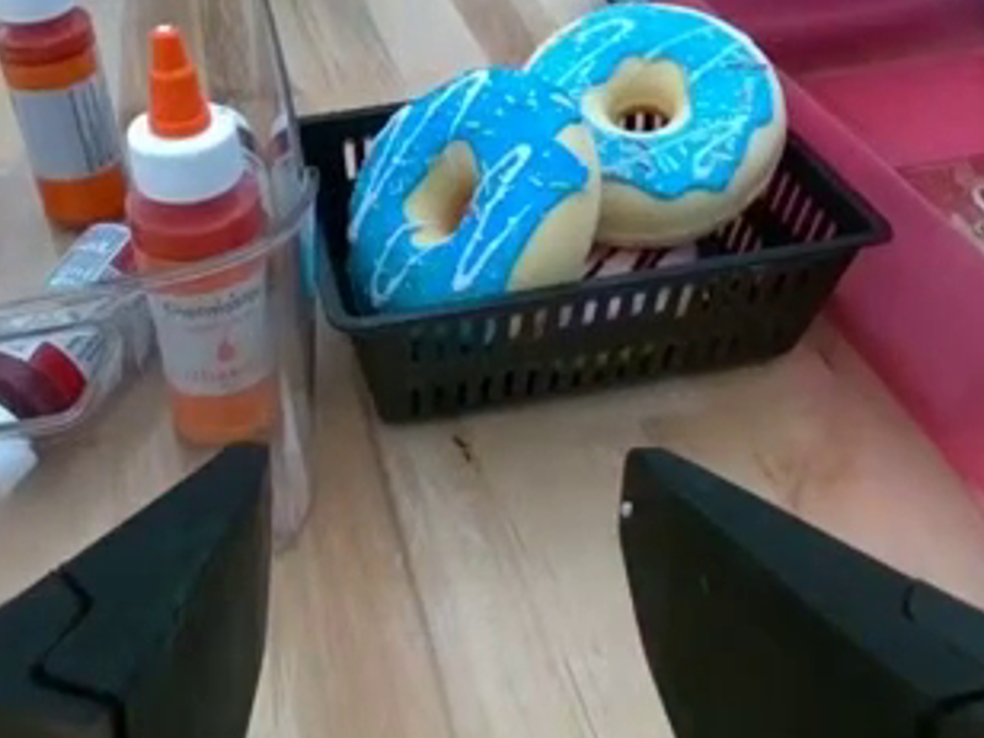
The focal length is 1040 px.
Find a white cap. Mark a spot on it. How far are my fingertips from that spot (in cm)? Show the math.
Where the fingertips would meet: at (451, 487), depth: about 10.9 cm
White cap: at (183, 167), depth: about 24.7 cm
Forward = object depth - fingertip depth = 24.7 - 10.9 = 13.8 cm
Right of the fingertips: about -5.0 cm
Down from the fingertips: about -5.3 cm
Straight-line distance = sqrt(forward^2 + right^2 + down^2) = sqrt(13.8^2 + (-5.0)^2 + (-5.3)^2) = 15.6 cm
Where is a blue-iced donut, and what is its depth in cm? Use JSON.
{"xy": [474, 196], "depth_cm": 28.4}
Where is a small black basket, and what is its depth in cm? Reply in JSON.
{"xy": [717, 311], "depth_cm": 29.6}
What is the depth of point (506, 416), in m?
0.310
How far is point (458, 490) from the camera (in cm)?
28.9
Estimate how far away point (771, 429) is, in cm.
29.8
